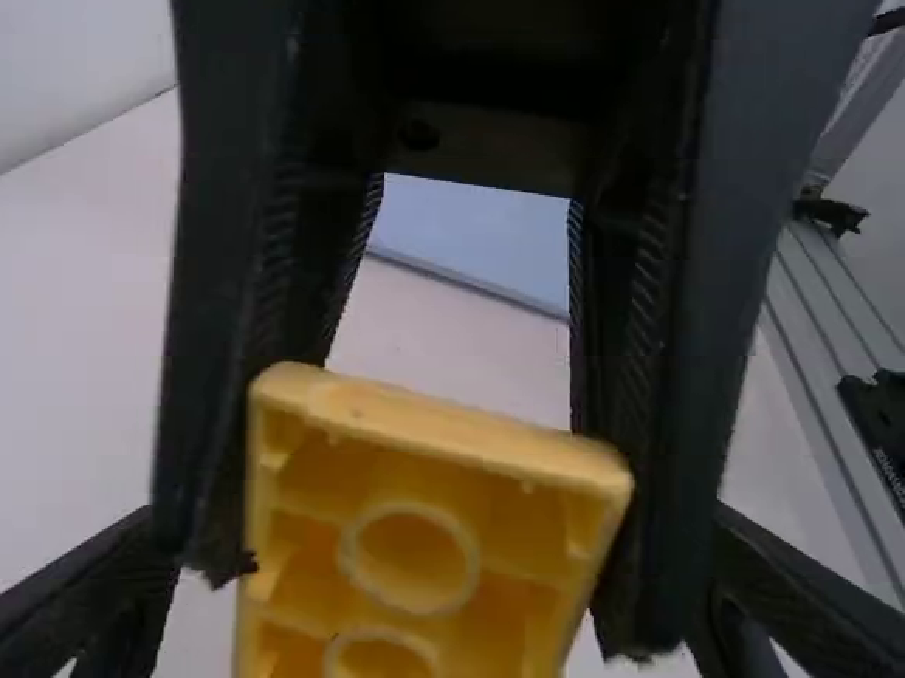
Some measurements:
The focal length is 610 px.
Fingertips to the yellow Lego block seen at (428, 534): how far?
4.3 centimeters
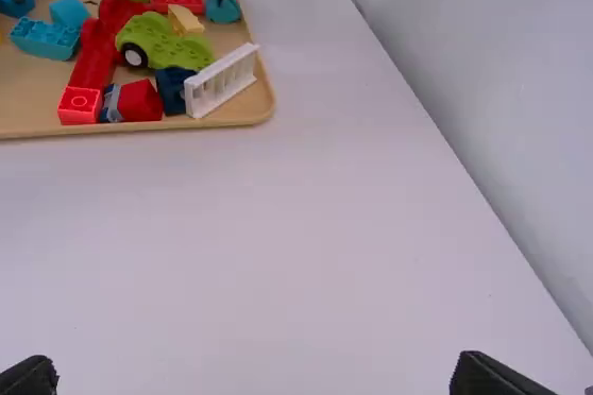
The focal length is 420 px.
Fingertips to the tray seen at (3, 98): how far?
41.3 centimeters
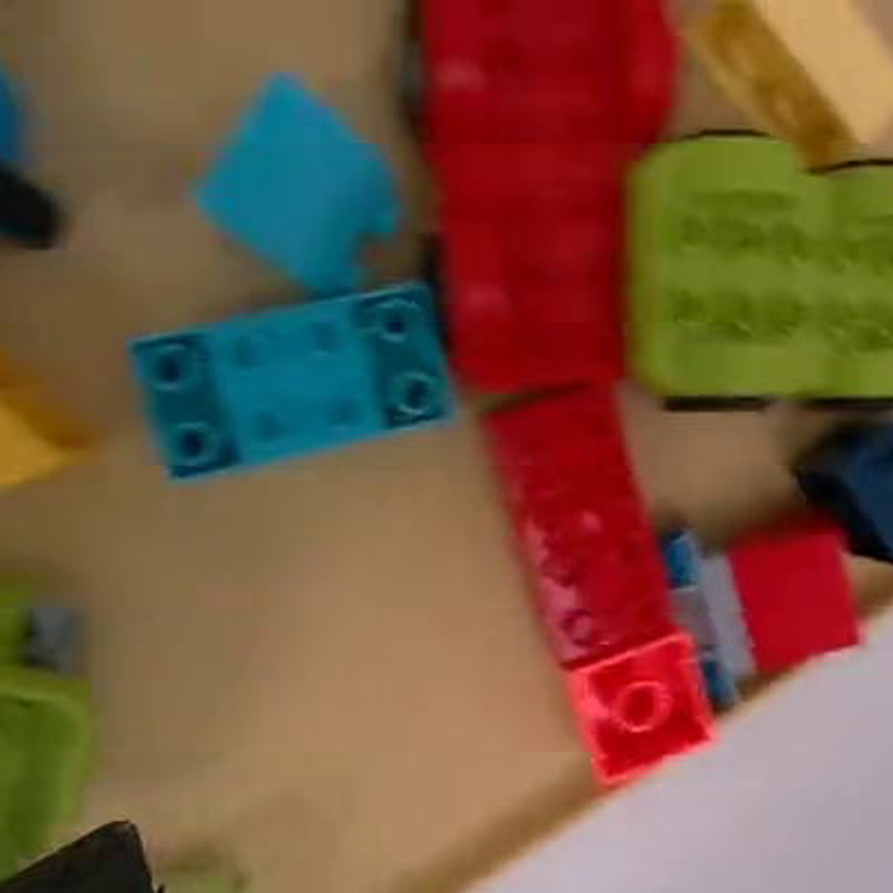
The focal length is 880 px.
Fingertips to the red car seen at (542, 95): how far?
16.3 centimeters
